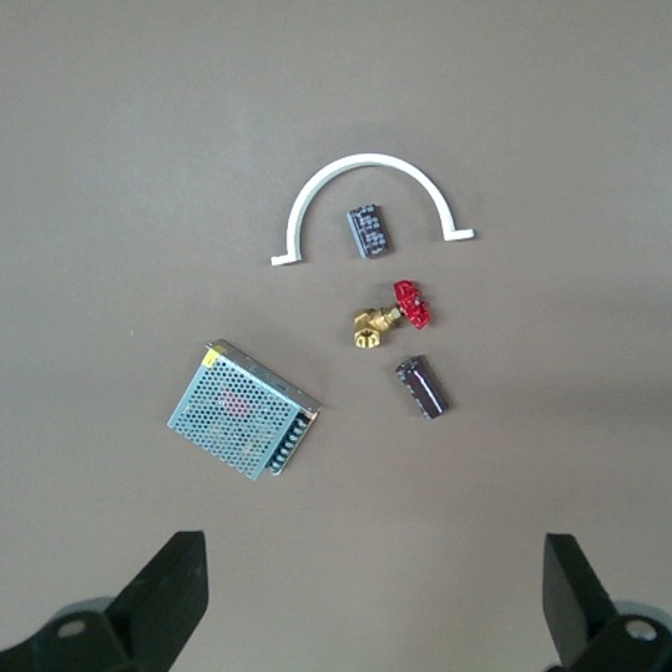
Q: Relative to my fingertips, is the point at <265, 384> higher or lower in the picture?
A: Higher.
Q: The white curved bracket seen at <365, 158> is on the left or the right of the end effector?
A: Left.
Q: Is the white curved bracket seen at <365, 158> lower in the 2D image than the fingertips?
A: No.
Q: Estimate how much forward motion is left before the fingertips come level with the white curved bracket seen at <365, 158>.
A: 39.7cm.
